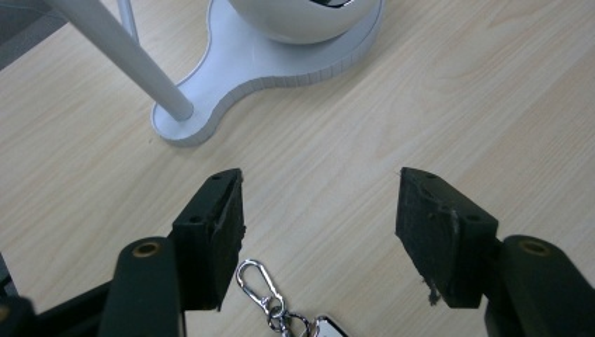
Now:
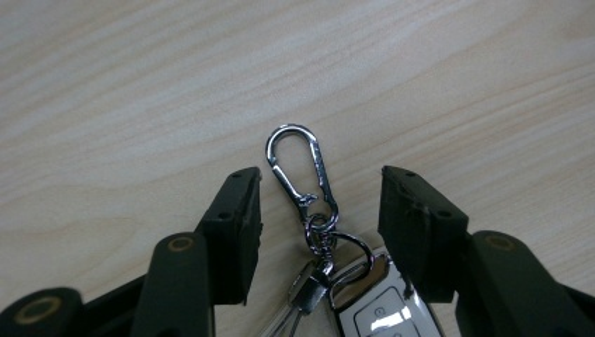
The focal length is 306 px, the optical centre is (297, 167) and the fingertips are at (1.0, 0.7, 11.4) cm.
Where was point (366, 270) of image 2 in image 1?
[308, 327]
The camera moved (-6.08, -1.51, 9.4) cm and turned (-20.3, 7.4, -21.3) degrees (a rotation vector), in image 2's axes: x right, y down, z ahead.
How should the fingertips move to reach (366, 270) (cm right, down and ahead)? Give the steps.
In image 1: (308, 327)
Lens distortion: small
Corrected for the turn = (308, 327) rotated by (20.3, -7.4, 21.3) degrees = (235, 196)
Parallax in x = 235 - 366 = -131 px
Pixels from centre = 235 - 297 = -62 px
Depth = (focal length × move right - pixels from centre × move ahead) / parallax = (306 × (-6.08) - (-62) × 9.4) / (-131) = (-1860.48 - (-582.8)) / (-131) = -1277.68 / (-131) = 9.8 cm
Right of the camera = (x - centre x) × depth / focal length = (366 - 297) × 9.8 / 306 = 2.2 cm
Down from the camera = (y - centre y) × depth / focal length = (270 - 167) × 9.8 / 306 = 3.3 cm
Offset = (right, down, depth) - fingertips = (2.2, 3.3, 9.8) - (1.0, 0.7, 11.4) = (1.2, 2.6, -1.6) cm
If I closed now, would that point be between the fingertips? no
